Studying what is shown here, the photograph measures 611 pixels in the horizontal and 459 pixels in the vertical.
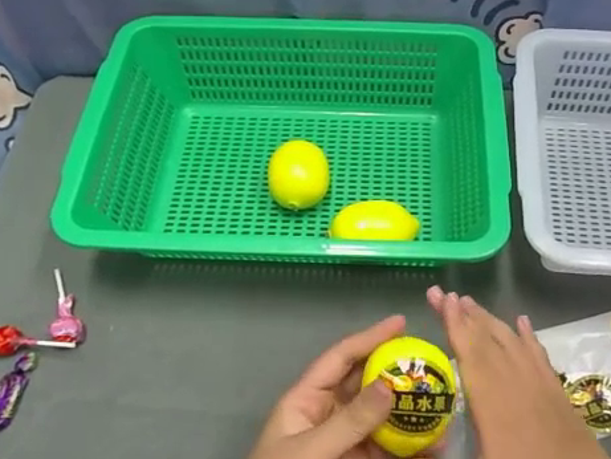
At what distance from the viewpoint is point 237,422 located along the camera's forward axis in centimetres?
51.9

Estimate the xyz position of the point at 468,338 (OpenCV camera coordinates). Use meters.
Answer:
(0.099, 0.074, 0.380)

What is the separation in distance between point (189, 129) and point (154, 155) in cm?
5.6

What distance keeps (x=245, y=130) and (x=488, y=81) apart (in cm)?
25.8

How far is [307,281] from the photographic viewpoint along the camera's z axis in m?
0.580

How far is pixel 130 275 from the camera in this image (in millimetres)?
596

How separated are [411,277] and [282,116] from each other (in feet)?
0.789

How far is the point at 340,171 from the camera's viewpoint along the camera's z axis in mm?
625

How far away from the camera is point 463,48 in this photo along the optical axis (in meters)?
0.575

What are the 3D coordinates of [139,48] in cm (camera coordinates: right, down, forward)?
(-15.4, -18.8, 60.8)

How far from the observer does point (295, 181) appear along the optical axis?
22.66 inches

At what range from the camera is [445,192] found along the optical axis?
0.584 metres

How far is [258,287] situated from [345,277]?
7.8 cm

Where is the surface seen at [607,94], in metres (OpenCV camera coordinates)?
(0.291, -0.145, 0.582)

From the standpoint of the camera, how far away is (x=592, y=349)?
0.565m

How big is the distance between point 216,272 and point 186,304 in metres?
0.040

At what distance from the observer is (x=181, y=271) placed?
59.1cm
